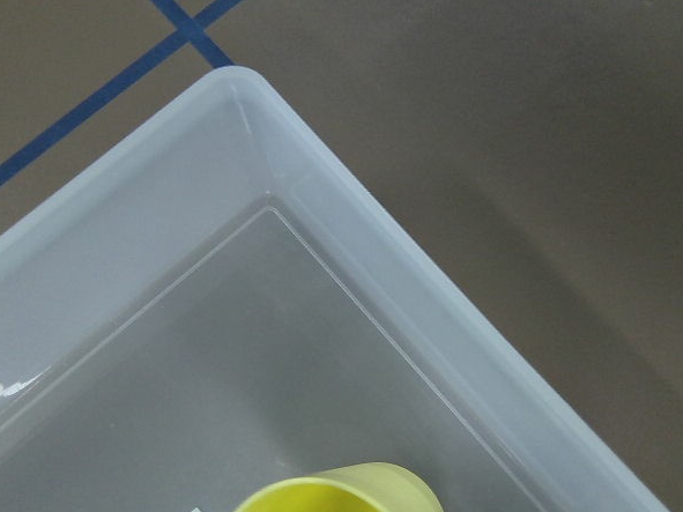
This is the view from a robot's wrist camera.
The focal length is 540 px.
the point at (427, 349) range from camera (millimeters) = 260
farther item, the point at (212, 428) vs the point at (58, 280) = point at (212, 428)
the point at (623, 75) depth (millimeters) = 297
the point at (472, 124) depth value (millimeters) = 290
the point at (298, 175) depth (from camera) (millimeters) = 227
